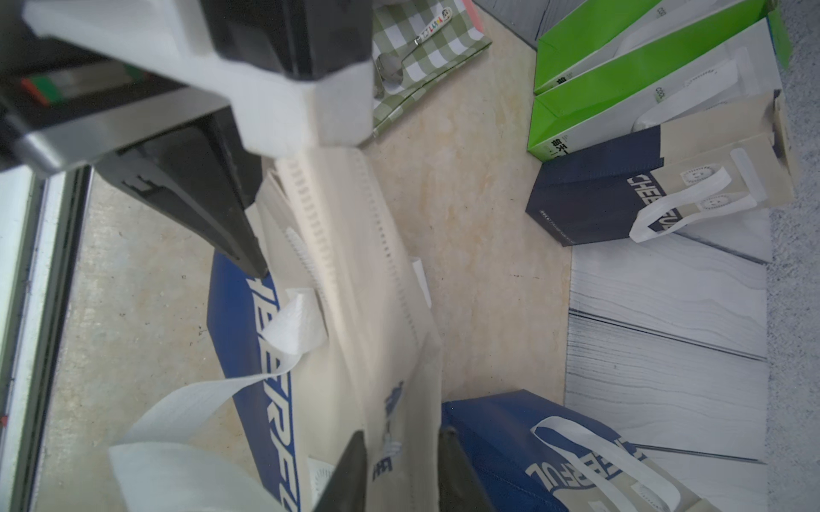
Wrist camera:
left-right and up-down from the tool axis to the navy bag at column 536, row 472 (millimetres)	right by 129, down by 203
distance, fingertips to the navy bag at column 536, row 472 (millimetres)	264
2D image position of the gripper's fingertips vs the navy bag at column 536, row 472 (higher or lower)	higher
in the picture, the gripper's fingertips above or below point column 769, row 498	above
